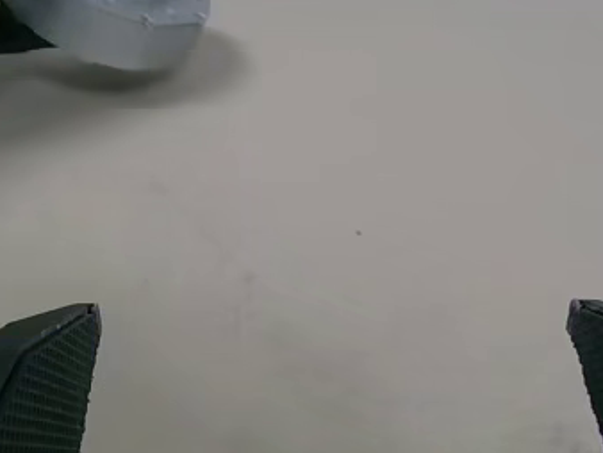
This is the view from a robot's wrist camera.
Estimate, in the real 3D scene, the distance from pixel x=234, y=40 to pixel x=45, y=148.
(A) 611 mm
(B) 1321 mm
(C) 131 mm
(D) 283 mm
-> C
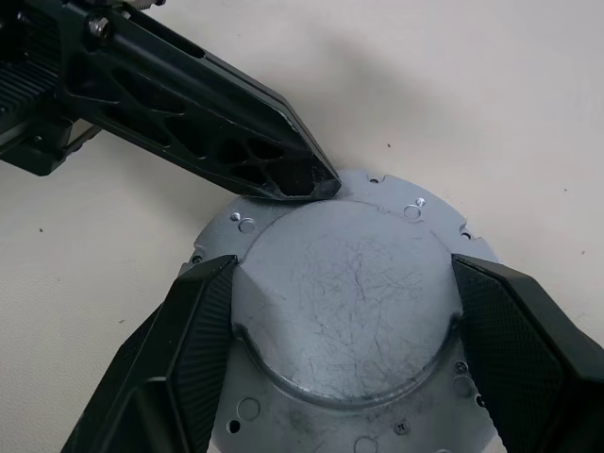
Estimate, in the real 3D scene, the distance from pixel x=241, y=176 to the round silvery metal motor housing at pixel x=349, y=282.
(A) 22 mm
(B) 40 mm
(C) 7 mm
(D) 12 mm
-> B
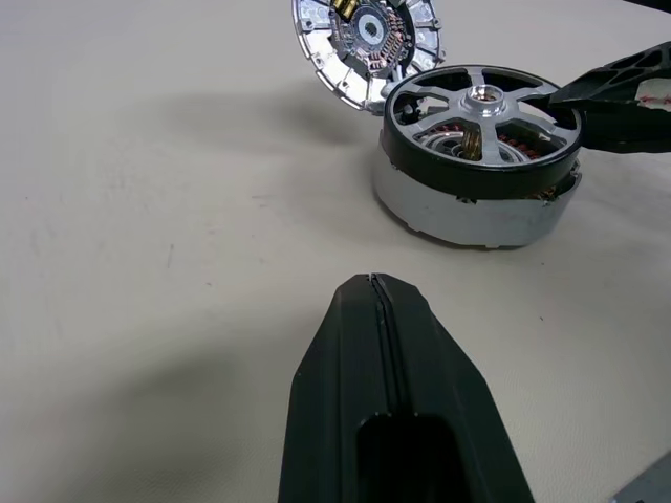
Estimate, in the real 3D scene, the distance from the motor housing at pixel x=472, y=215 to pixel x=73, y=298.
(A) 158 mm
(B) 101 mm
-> A
